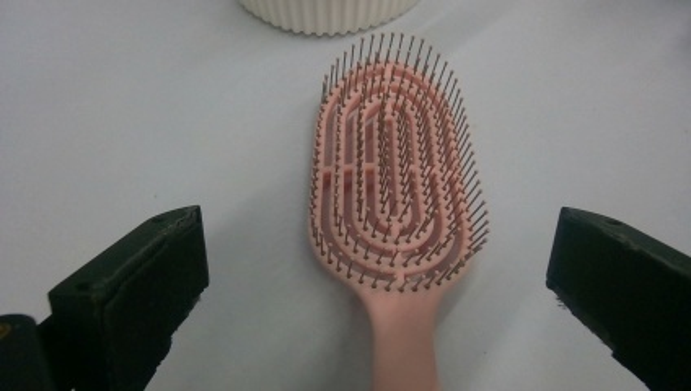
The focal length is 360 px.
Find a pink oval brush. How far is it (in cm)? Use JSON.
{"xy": [396, 191], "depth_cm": 15.6}
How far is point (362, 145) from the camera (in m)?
0.168
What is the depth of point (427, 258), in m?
0.138
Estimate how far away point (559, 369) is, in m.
0.135
